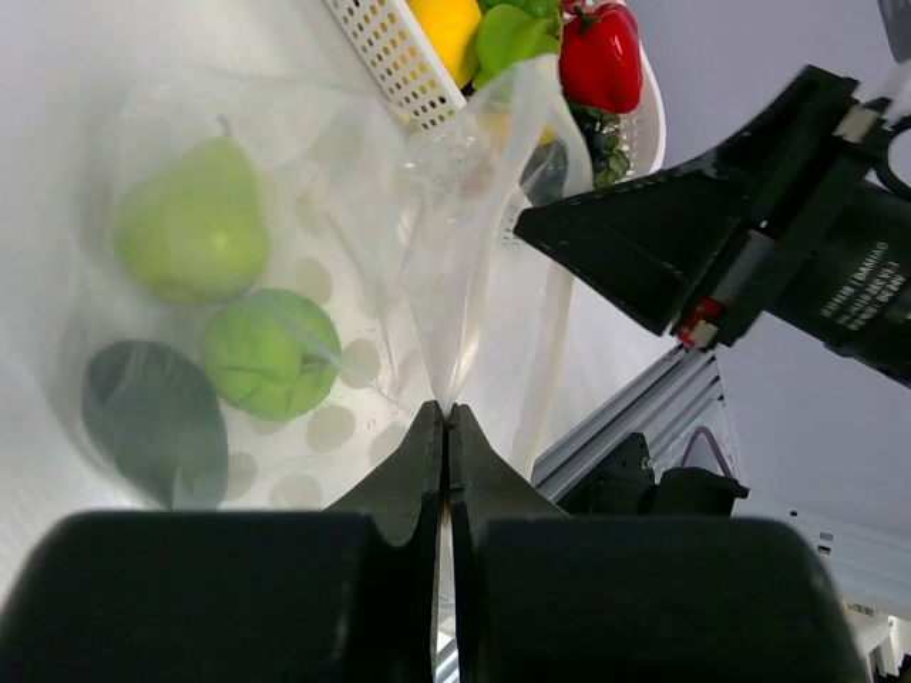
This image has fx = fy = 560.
Using the pale green pear-like fruit at (191,234) as the anchor, say whether the white basket at (385,32) is right or left of it in the image. right
Would the gripper, opening to 3.9 centimetres, be wide enough for the pale green pear-like fruit at (191,234)? no
quick one: does the white basket at (385,32) move right or left to get to the dark green avocado? left
